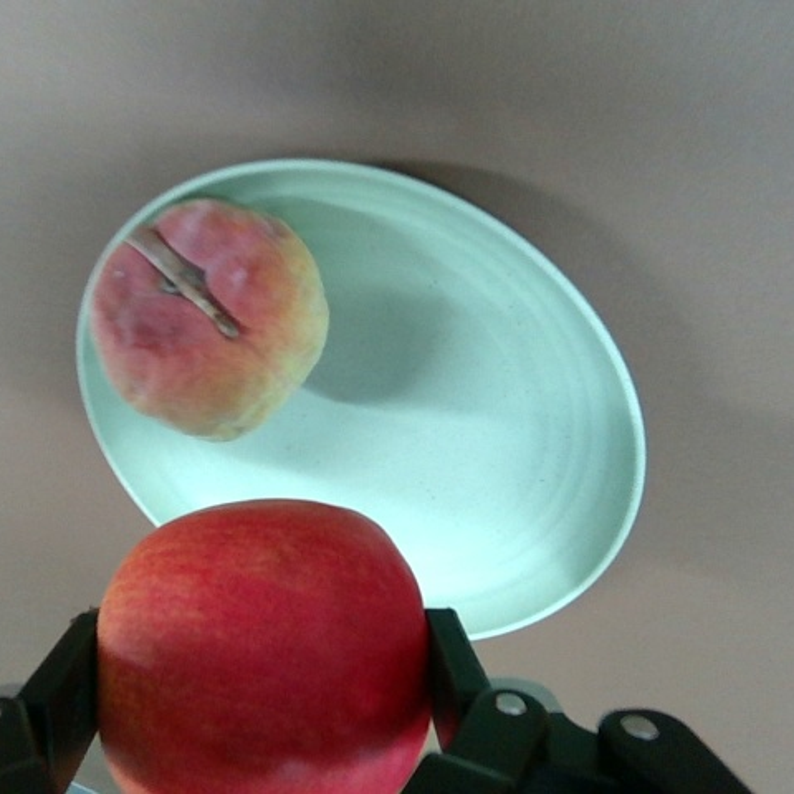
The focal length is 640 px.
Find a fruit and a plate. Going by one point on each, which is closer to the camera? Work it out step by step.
Fruit: pixel (263, 624), depth ~ 12.6 cm
Plate: pixel (465, 412), depth ~ 24.6 cm
Depths: 12.6 < 24.6
Answer: fruit
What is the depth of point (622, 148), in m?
0.185
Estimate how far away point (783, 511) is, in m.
0.231
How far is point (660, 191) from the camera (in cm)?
18.8
